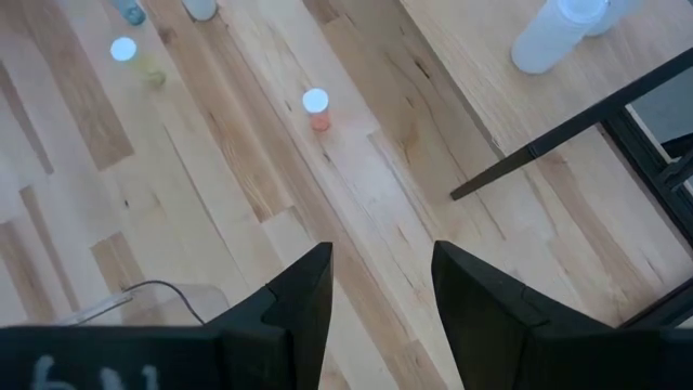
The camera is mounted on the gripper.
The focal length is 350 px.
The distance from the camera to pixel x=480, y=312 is 0.074 m.
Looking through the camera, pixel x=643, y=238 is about 0.392 m away.
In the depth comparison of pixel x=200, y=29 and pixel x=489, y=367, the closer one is pixel x=489, y=367.
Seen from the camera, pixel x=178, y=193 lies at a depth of 0.399 m.
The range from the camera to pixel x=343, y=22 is 0.434 m.
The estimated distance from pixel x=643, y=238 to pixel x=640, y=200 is 0.043 m.
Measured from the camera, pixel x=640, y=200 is 0.399 m away.
